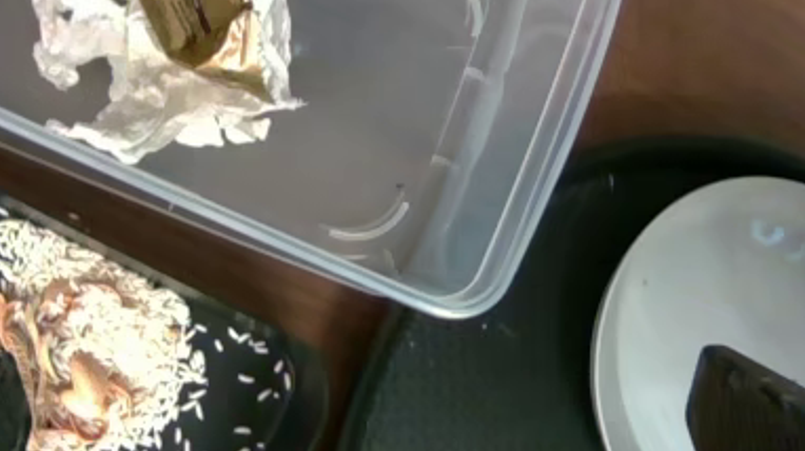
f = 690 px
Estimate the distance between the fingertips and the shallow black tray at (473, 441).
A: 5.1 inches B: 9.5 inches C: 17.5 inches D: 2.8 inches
B: 9.5 inches
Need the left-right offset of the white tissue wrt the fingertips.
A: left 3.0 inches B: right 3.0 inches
A: left 3.0 inches
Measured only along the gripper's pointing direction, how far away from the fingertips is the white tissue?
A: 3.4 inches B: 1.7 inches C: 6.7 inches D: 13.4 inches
C: 6.7 inches
